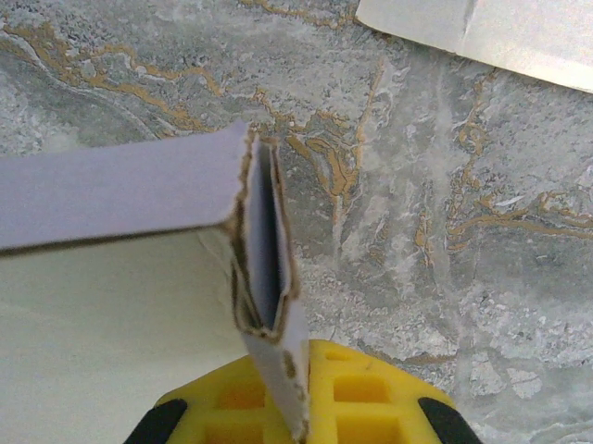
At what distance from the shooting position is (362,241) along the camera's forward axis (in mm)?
133

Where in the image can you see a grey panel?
(111, 194)

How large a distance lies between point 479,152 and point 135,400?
0.508ft

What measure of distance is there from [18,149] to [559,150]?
7.51 inches

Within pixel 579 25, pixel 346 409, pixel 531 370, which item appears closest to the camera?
pixel 346 409

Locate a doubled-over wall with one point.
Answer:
(269,240)

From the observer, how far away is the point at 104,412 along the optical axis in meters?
0.13

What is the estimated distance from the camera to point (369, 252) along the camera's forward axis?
134 mm

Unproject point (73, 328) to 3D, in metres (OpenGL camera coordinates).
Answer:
(-0.074, -0.035, -0.118)

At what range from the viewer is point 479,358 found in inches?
5.65

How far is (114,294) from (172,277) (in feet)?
0.06

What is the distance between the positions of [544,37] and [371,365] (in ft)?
0.39

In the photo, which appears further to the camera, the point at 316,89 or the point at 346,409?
the point at 316,89

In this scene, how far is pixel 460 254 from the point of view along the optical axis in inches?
5.34

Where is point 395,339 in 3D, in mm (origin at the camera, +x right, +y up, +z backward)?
(38, -46, -140)

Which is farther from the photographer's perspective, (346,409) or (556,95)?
(556,95)

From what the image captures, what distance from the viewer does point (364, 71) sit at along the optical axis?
0.12 m

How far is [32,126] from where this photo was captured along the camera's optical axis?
12.1cm

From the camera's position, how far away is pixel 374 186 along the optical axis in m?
0.13
